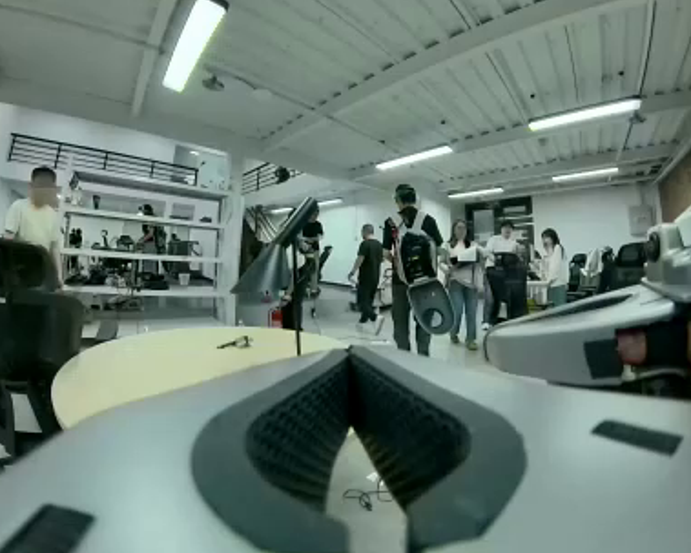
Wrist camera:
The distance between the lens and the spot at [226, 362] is 0.919 meters.
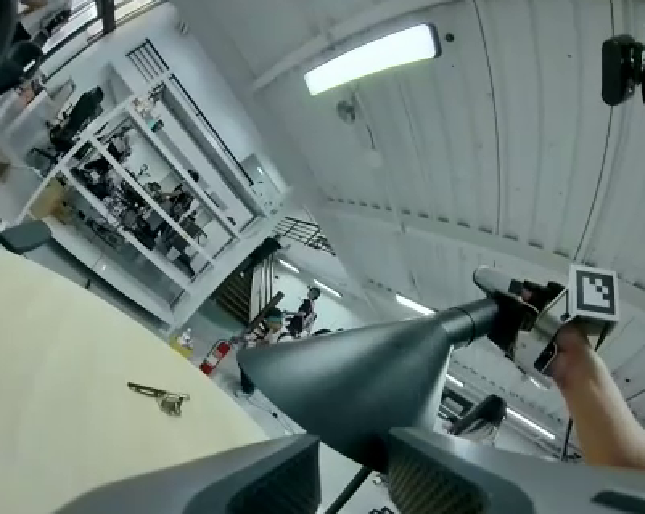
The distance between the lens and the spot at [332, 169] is 3.414 meters.
